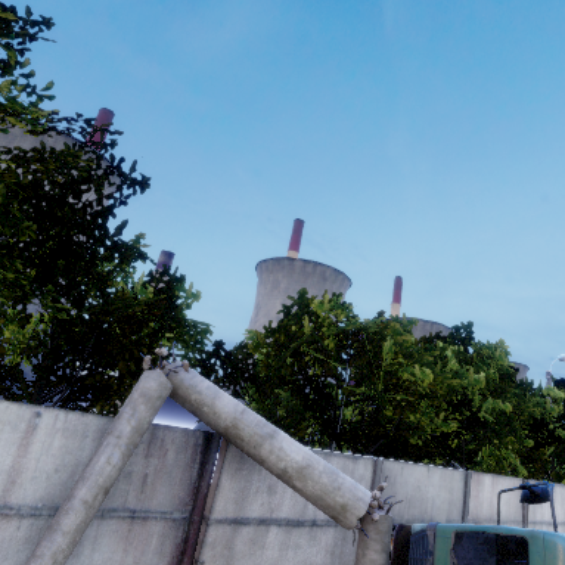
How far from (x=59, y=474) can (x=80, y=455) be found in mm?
232

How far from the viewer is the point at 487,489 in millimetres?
9818

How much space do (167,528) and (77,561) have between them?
0.92m

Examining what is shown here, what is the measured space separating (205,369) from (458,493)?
21.3ft

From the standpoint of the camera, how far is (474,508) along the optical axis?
9.41 meters

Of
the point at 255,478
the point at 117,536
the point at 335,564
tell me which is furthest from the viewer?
the point at 335,564

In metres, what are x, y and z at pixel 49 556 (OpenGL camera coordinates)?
(-2.01, -2.44, -4.60)

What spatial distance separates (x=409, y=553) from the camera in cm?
552

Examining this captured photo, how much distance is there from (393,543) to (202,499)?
244 centimetres

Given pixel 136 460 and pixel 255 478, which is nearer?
pixel 136 460

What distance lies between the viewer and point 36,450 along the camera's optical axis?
4.99m

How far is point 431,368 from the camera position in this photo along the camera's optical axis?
543 inches

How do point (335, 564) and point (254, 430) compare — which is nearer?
point (254, 430)

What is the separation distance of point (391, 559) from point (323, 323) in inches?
216

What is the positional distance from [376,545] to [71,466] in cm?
345

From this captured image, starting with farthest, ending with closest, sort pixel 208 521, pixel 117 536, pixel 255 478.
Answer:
pixel 255 478
pixel 208 521
pixel 117 536

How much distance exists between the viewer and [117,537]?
5319mm

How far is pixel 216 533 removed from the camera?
5787 mm

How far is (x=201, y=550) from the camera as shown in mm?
5666

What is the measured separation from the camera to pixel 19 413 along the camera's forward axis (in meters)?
4.95

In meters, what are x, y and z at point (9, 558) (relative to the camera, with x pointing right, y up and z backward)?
(-2.41, -2.51, -4.76)

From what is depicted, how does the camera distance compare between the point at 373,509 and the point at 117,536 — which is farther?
the point at 373,509

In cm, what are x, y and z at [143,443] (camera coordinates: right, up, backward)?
(-149, -180, -561)
